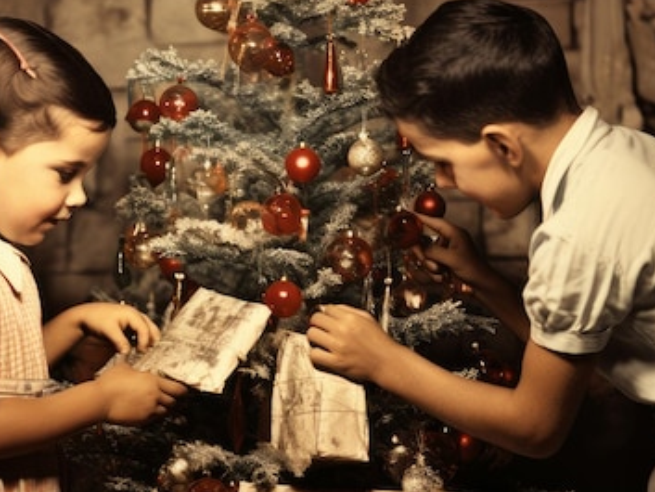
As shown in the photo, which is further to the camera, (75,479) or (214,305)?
(75,479)

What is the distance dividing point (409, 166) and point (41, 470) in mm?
947

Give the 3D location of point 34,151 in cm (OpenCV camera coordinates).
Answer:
(-52, -17, 220)

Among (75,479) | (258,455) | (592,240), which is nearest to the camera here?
(592,240)

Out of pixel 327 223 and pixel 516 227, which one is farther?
pixel 516 227

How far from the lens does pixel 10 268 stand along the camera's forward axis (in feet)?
7.17

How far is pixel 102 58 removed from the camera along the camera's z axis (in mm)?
3482

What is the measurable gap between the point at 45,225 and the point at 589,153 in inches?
38.6

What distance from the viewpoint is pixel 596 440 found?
338 cm

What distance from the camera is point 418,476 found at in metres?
2.35

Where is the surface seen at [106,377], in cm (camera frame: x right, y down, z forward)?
(-39, 23, 217)

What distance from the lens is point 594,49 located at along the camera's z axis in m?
3.30

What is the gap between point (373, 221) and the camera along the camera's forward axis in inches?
98.4

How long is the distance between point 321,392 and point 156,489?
0.49 meters

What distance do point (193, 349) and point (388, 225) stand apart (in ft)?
1.54

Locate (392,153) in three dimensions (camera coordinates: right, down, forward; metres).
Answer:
(0.14, -0.19, 2.59)

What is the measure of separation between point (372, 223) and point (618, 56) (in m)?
1.14

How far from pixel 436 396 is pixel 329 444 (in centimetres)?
23

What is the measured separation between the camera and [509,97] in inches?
83.4

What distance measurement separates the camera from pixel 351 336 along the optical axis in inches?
85.0

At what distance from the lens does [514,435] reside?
6.76ft

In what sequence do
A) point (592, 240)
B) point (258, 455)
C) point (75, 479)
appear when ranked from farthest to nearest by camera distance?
point (75, 479), point (258, 455), point (592, 240)
